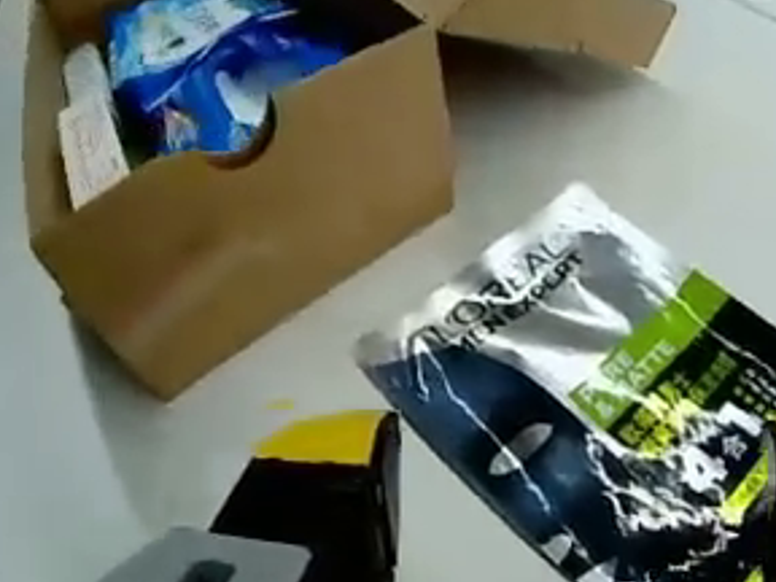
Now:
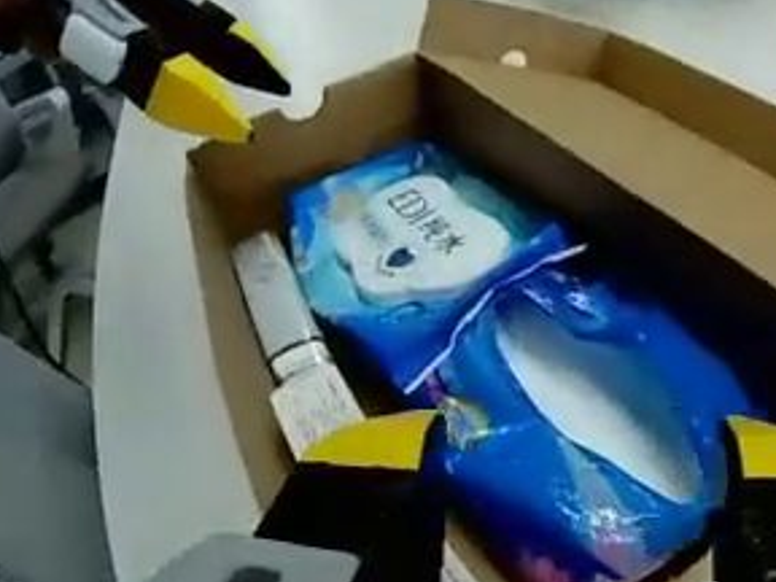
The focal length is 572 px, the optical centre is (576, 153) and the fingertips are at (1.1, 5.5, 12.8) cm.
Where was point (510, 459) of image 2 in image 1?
[203, 144]
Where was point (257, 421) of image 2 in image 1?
[42, 150]
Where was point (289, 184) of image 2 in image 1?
[112, 7]
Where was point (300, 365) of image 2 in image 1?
[88, 114]
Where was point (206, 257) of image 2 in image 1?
[36, 55]
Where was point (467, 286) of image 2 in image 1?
[212, 48]
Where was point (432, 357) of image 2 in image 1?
[169, 86]
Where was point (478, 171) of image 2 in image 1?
out of view
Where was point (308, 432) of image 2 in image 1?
[77, 153]
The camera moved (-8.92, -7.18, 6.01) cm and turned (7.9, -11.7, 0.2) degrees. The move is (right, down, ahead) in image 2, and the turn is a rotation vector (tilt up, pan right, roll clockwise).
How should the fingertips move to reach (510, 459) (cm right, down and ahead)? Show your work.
In image 1: (203, 144)
Lens distortion: too large to triangulate
Depth by eye ≈ 15.7 cm
Right of the camera ≈ -2.0 cm
Down from the camera ≈ 9.4 cm
Offset = (right, down, depth) - fingertips = (-2.0, 9.4, 15.7) - (1.1, 5.5, 12.8) = (-3.1, 3.9, 2.9) cm
If I closed now, would that point be between the fingertips? no
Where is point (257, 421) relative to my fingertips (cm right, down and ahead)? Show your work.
In image 1: (42, 150)
Lens distortion: too large to triangulate
Depth by eye ≈ 14.7 cm
Right of the camera ≈ -10.2 cm
Down from the camera ≈ 8.5 cm
Offset = (right, down, depth) - fingertips = (-10.2, 8.5, 14.7) - (1.1, 5.5, 12.8) = (-11.3, 3.0, 1.9) cm
If I closed now, would that point be between the fingertips? no
